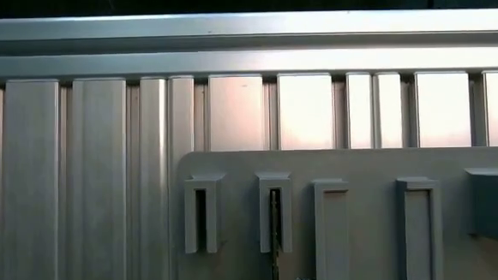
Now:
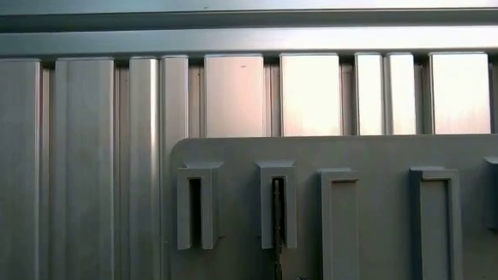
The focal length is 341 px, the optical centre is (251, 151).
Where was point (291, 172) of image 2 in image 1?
[287, 184]
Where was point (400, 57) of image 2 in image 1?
[388, 76]
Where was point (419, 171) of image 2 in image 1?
[404, 182]
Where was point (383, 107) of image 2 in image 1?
[372, 122]
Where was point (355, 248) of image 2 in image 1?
[345, 252]
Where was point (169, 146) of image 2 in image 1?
[176, 158]
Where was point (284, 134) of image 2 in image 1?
[281, 148]
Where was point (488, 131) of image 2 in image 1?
[468, 143]
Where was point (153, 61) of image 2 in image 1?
[161, 81]
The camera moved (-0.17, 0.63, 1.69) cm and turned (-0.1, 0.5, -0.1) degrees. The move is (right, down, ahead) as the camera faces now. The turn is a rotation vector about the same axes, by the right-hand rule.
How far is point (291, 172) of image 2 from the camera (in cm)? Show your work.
Match in image 1: (287, 184)
Lens distortion: small
Corrected for the turn = (287, 184) rotated by (0.1, -0.5, 0.1) degrees = (284, 183)
Parallax in y = 183 - 172 = 11 px
Pixels from centre = 183 - 151 = 32 px
Depth = (focal length * move down - pixels from centre * move ahead) / parallax = (341 * 0.63 - 32 * 1.69) / 11 = (214.83 - 54.08) / 11 = 160.75 / 11 = 14.6 cm
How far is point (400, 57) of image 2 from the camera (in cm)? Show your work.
Match in image 1: (388, 76)
Lens distortion: small
Corrected for the turn = (388, 76) rotated by (0.1, -0.5, 0.1) degrees = (385, 76)
Parallax in y = 76 - 57 = 19 px
Pixels from centre = 76 - 151 = -75 px
Depth = (focal length * move down - pixels from centre * move ahead) / parallax = (341 * 0.63 - (-75) * 1.69) / 19 = (214.83 - (-126.75)) / 19 = 341.58 / 19 = 18.0 cm
